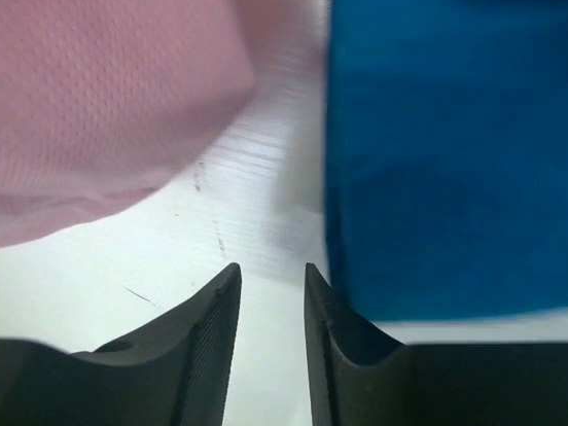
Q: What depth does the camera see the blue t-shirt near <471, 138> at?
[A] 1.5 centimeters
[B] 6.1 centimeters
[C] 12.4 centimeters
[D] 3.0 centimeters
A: C
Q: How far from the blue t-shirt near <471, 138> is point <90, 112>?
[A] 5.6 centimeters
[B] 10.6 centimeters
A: B
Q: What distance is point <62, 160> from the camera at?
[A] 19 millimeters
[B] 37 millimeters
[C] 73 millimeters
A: C
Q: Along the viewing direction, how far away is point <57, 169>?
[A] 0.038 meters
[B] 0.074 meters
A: B
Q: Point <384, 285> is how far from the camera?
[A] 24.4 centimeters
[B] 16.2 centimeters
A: B
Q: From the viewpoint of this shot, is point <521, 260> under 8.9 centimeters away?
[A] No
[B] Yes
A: A
